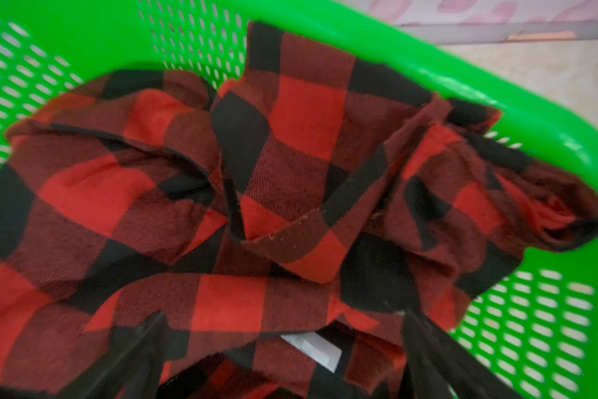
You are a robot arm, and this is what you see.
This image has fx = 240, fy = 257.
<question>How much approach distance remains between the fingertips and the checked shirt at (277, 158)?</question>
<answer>0.046 meters</answer>
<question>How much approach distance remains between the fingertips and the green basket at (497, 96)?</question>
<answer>0.056 meters</answer>
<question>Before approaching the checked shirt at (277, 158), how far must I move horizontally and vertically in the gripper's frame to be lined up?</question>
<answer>Left: 0.002 meters and up: 0.048 meters</answer>
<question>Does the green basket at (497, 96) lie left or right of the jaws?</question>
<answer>Right</answer>
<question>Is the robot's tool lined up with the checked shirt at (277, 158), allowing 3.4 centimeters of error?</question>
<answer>Nope</answer>
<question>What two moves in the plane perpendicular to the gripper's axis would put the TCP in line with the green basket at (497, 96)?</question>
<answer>Right: 0.103 meters and up: 0.073 meters</answer>
